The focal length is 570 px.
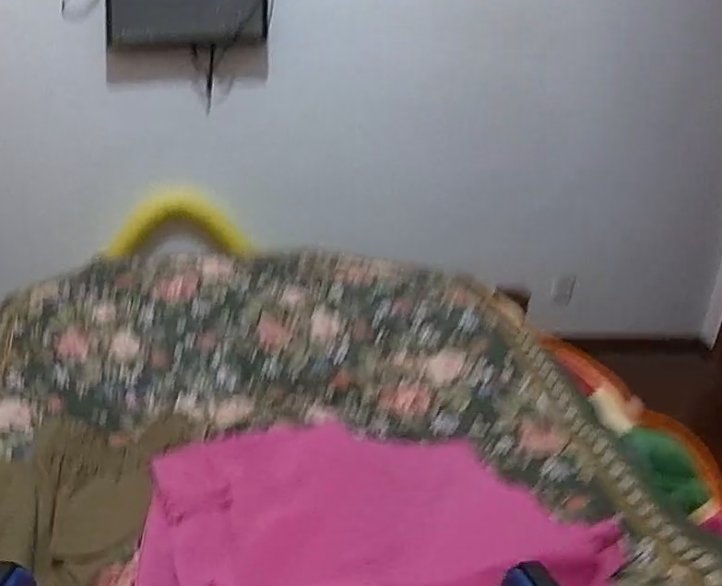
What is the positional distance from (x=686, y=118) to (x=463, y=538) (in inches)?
79.76

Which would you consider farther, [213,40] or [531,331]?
[213,40]

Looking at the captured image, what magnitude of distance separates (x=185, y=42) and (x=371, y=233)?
75.1cm

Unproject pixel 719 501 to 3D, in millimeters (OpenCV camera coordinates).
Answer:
(376, 184, 465)

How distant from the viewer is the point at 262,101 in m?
1.446

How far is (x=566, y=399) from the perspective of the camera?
603 millimetres

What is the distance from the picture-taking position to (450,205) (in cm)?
170.3

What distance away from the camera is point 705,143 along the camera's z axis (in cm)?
187.4

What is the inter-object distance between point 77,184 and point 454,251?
111.9cm

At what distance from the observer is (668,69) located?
5.636 ft

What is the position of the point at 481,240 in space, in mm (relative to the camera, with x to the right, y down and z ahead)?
(383, -176, 1773)

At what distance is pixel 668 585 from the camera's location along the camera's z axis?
337 mm

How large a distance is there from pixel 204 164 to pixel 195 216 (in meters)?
0.148

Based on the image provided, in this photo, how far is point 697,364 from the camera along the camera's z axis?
6.986 ft

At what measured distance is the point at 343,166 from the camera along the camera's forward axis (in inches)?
61.84

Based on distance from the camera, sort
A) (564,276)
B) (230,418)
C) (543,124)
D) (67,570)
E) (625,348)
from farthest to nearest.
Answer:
(625,348) → (564,276) → (543,124) → (230,418) → (67,570)

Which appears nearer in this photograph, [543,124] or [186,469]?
[186,469]

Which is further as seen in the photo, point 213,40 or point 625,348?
point 625,348

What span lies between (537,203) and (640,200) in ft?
1.527

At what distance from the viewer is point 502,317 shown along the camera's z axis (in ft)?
2.437

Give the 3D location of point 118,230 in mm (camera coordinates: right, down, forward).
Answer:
(-655, -192, 1459)

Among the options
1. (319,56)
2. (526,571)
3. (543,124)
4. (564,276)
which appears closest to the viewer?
(526,571)

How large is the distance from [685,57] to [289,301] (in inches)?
73.34
